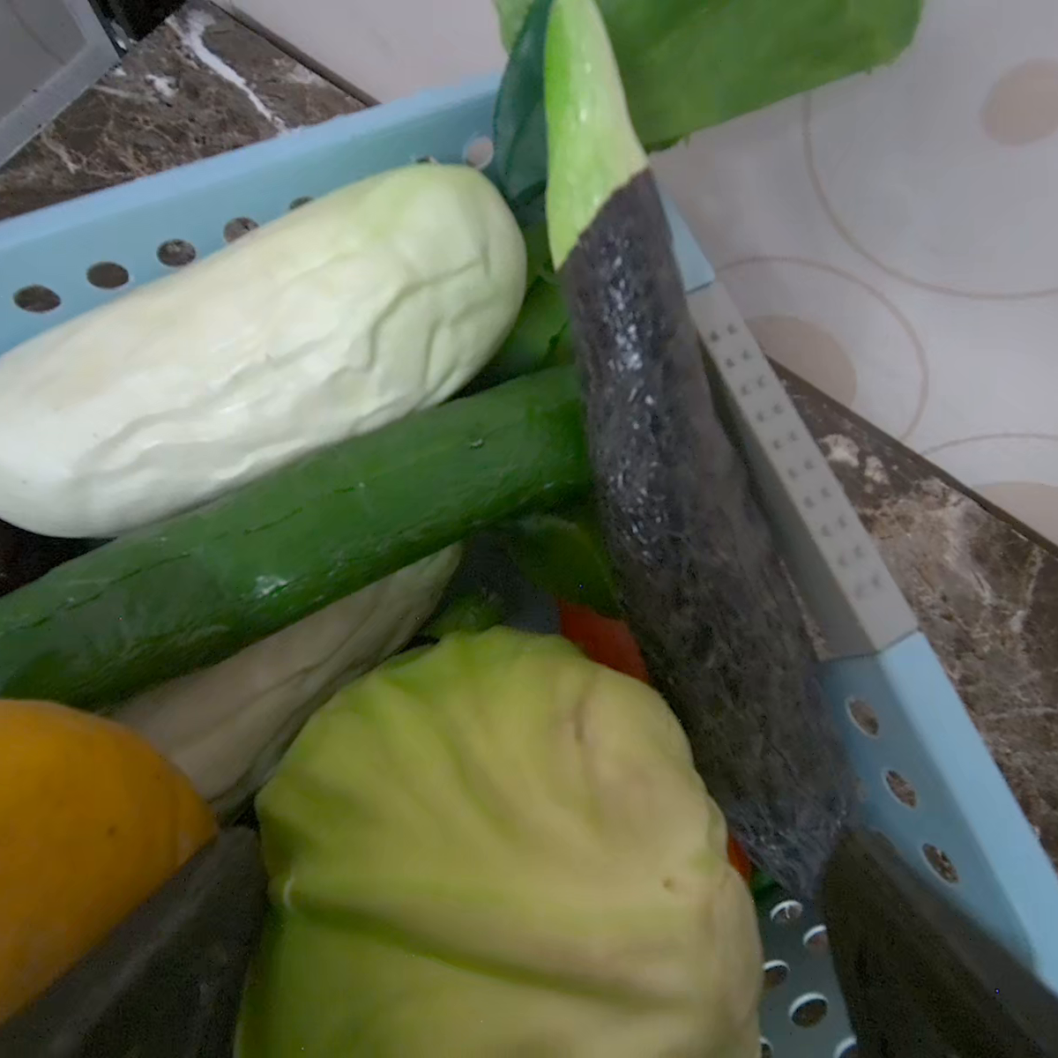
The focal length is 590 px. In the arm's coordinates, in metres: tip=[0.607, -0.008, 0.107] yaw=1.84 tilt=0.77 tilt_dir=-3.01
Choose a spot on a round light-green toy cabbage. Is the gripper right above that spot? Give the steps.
Round light-green toy cabbage: at (584, 835)
Going straight down, the gripper lands at: (533, 872)
Error right in the image: about 0.006 m
Error up in the image: about 0.006 m
Image right, in the arm's axes = (cos(yaw), sin(yaw)) = (cos(1.84), sin(1.84)) = (-0.266, 0.964)
Image up, in the arm's axes = (-sin(yaw), cos(yaw)) = (-0.964, -0.266)
Move = error right * image right + error up * image up = 0.006 * (-0.266, 0.964) + 0.006 * (-0.964, -0.266) = (-0.007, 0.004) m
Target = tip + move = (0.607, -0.008) + (-0.007, 0.004) = (0.600, -0.004) m
Distance to move = sqrt((-0.007)^2 + 0.004^2) = 0.008 m
Lined up (within 0.02 m)? 0.008 < 0.02, so yes
